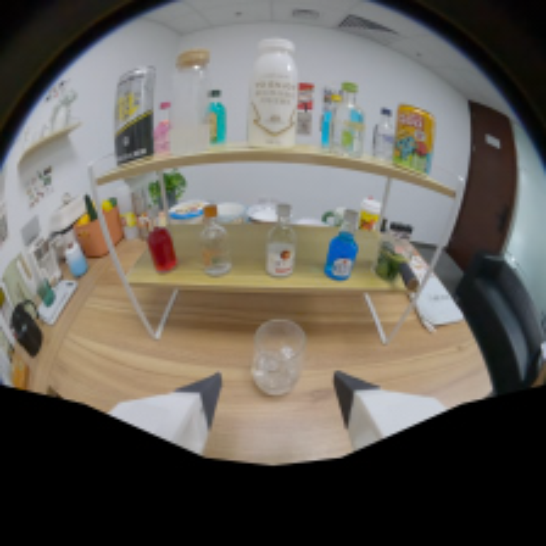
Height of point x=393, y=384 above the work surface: 0.0 centimeters.
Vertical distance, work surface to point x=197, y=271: 15.9 centimeters.
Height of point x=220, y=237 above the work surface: 21.8 centimeters.
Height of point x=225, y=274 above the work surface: 16.1 centimeters.
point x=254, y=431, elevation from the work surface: 0.0 centimeters.
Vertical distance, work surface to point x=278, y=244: 21.3 centimeters.
